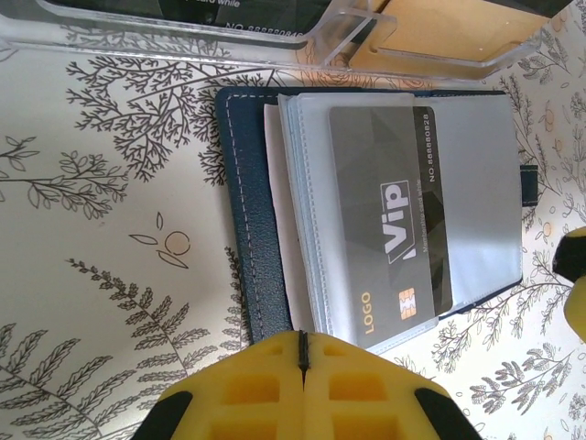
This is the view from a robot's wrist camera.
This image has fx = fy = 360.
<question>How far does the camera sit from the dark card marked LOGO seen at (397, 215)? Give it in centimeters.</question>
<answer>13.8 cm</answer>
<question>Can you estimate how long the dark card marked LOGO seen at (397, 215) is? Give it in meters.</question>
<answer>0.029 m</answer>
